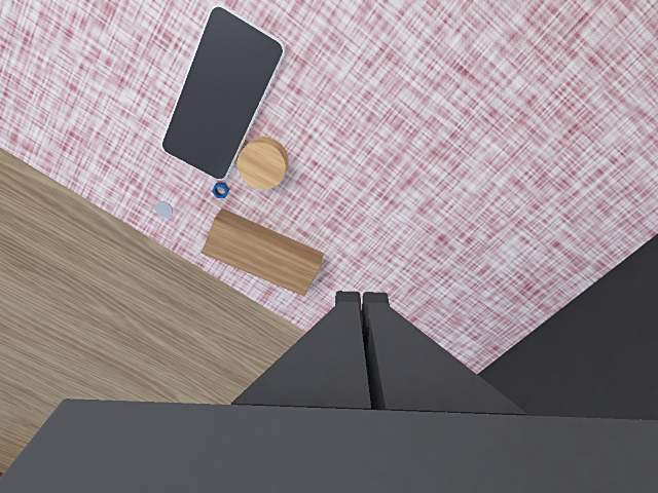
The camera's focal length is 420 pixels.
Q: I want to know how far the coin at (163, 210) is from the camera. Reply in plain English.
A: The camera is separated from the coin at (163, 210) by 489 millimetres.
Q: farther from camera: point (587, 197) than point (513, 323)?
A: Nope
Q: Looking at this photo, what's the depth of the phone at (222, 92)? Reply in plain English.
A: The picture puts the phone at (222, 92) at a depth of 418 millimetres.
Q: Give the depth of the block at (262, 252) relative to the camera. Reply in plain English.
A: Seen from the camera, the block at (262, 252) lies at a depth of 473 millimetres.
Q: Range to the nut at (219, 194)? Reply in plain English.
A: The nut at (219, 194) appears at a camera distance of 473 millimetres.
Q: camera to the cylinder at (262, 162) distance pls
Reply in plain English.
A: The distance from the camera to the cylinder at (262, 162) is 433 millimetres.
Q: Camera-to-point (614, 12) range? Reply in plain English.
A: In this image, the depth of point (614, 12) is roughly 375 millimetres.
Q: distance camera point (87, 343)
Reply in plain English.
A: From the lens, point (87, 343) is about 1811 millimetres away.
